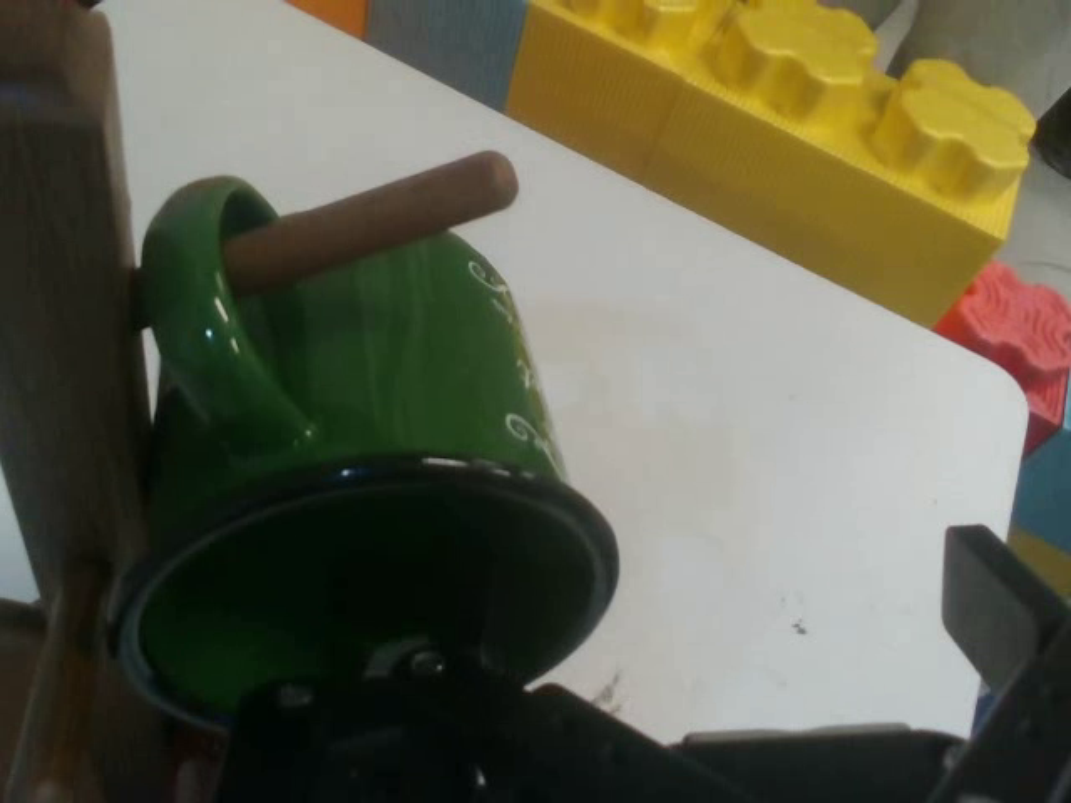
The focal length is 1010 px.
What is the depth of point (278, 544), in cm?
20.5
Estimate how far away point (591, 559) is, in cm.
18.7
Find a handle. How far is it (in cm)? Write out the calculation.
Location: (210, 355)
Edges: (194, 183), (244, 454)
Apparent size = √((244 - 194)² + (454 - 183)²) = 276 px
Actual size ≈ 4.5 cm
Distance from the camera = focal length × actual size / apparent size = 1010 × 4.5 / 276 = 16.5 cm
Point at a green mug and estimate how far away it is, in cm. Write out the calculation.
Location: (380, 385)
Edges: (153, 446), (563, 478)
Apparent size = √((563 - 153)² + (478 - 446)²) = 411 px
Actual size ≈ 7.4 cm
Distance from the camera = focal length × actual size / apparent size = 1010 × 7.4 / 411 = 18.2 cm
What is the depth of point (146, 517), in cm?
19.5
